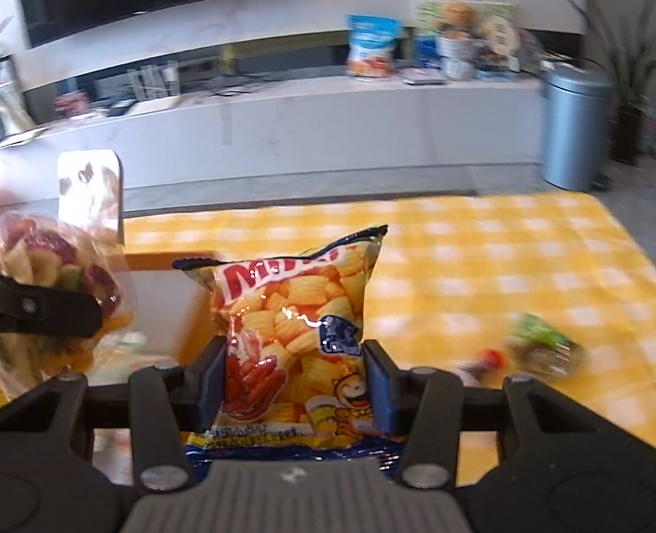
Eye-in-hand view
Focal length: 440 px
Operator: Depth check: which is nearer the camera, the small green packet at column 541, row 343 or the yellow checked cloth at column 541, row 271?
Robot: small green packet
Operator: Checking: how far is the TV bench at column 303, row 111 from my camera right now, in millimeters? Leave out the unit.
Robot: 1456
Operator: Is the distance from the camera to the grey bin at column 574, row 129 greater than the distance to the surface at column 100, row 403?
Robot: Yep
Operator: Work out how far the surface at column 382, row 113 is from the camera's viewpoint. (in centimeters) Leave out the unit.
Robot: 145.0
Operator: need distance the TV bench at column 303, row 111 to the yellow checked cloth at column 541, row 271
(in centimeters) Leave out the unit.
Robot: 119.7
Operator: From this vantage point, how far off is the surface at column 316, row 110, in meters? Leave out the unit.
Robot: 1.455
